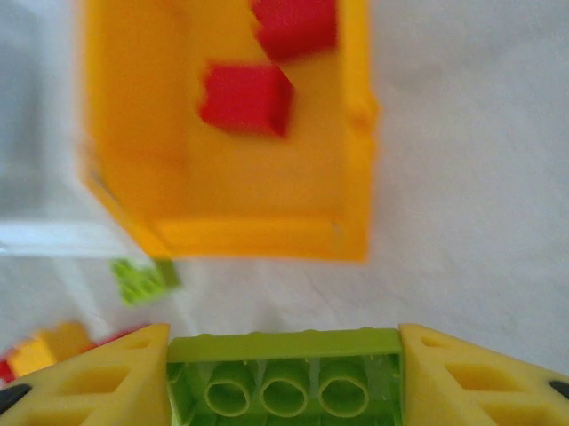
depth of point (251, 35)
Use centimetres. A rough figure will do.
21cm

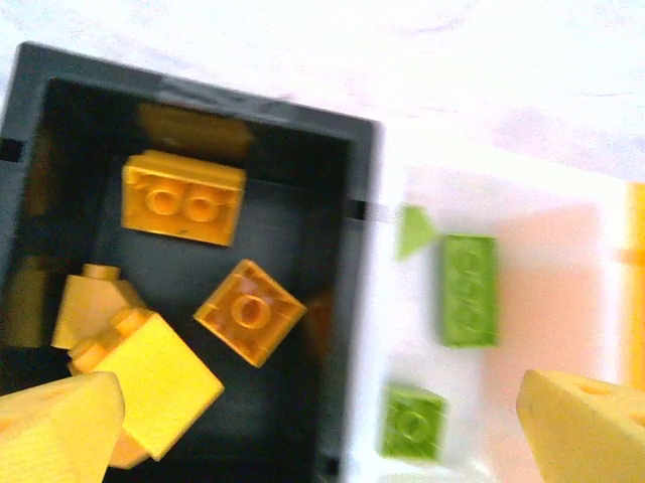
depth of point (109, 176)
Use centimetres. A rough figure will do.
19cm

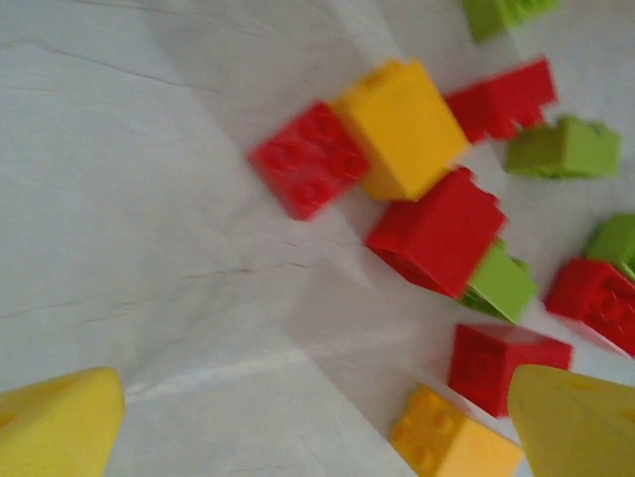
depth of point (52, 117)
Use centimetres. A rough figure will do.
13cm

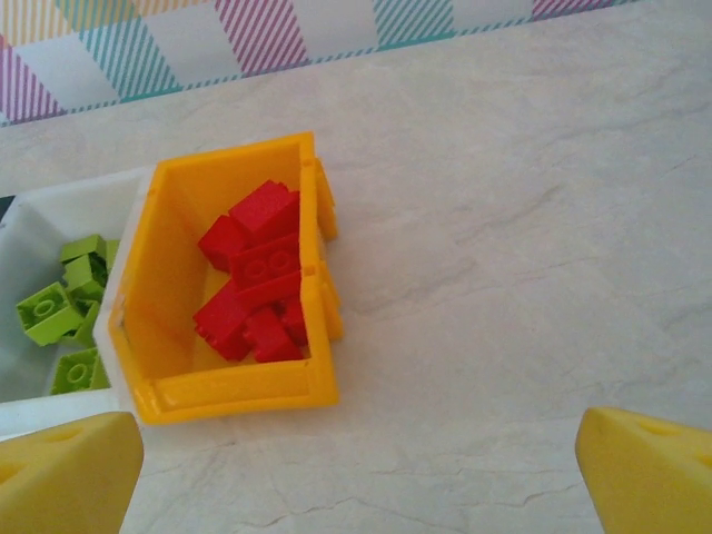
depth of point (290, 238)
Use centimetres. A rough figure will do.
29cm

